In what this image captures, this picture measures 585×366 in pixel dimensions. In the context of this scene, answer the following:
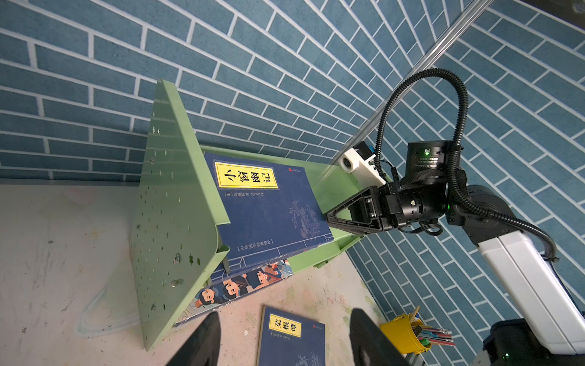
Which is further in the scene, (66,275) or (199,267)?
(66,275)

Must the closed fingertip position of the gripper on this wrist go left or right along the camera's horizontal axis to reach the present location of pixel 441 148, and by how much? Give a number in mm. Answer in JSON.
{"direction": "right", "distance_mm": 218}

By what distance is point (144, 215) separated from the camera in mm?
311

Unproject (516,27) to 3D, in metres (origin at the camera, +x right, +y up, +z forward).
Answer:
(0.628, 0.439, 0.562)

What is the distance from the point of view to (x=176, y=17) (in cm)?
33.3

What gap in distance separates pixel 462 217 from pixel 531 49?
2.055ft

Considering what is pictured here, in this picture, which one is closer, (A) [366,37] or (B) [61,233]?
(B) [61,233]

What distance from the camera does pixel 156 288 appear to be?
27.9cm

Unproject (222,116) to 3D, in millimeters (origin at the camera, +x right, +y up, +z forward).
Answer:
(-155, 194, 510)

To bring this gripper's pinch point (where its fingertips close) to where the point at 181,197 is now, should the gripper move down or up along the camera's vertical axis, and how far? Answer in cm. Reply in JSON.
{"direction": "up", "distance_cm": 5.3}

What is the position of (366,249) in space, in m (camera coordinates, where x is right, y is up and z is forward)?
(0.353, -0.198, 0.879)

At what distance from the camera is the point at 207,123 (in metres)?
0.51

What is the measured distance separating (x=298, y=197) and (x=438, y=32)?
0.73 metres

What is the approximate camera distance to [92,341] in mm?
327

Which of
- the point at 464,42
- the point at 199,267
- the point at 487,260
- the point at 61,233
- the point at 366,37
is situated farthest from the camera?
the point at 464,42

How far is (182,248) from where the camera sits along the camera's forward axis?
199mm

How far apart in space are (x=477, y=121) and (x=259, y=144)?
667 mm

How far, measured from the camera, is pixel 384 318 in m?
0.77

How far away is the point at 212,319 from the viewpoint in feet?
0.28

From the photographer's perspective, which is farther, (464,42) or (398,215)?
(464,42)

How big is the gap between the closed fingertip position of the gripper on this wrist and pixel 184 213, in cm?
14.1

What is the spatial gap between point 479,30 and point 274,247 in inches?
34.32

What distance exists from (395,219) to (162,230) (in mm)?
303

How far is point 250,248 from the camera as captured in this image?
0.22 metres

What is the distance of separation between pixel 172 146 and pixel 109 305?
33.7cm

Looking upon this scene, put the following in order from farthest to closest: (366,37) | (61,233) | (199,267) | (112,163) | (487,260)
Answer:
(366,37), (112,163), (61,233), (487,260), (199,267)

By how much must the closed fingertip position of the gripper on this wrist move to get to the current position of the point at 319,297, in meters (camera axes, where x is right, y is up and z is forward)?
(0.110, -0.235, 0.552)
